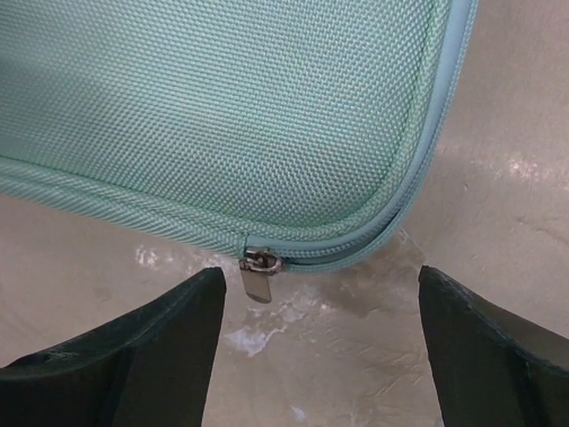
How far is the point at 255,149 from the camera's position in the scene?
139 millimetres

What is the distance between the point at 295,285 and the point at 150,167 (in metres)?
0.11

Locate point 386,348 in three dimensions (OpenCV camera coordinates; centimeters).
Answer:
(5.3, 7.0, 22.4)

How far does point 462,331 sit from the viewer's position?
9.9 centimetres

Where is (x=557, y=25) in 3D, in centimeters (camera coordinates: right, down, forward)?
(12.9, -8.9, 20.0)

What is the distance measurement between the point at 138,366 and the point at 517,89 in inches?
8.05

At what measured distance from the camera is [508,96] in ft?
0.68

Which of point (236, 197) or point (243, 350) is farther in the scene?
point (243, 350)

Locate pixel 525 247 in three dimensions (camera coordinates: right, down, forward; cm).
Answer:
(11.9, 1.7, 20.8)

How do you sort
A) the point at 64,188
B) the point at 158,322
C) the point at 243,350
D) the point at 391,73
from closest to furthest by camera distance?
the point at 158,322 → the point at 391,73 → the point at 64,188 → the point at 243,350

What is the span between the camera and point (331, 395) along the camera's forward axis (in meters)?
0.23

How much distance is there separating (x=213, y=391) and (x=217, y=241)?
0.13 m

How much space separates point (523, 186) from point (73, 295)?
0.25 metres

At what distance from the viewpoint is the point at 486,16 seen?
20.6cm

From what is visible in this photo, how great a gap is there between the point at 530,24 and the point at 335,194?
0.483 ft

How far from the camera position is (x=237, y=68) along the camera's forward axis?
0.14 metres

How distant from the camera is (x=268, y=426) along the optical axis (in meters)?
0.24

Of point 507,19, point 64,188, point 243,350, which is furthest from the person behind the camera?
point 243,350

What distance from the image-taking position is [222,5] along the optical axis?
0.14 meters

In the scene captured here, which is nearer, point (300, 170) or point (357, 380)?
point (300, 170)

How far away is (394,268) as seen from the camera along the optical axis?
221mm

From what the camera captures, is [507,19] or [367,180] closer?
[367,180]

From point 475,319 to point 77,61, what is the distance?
0.14 metres
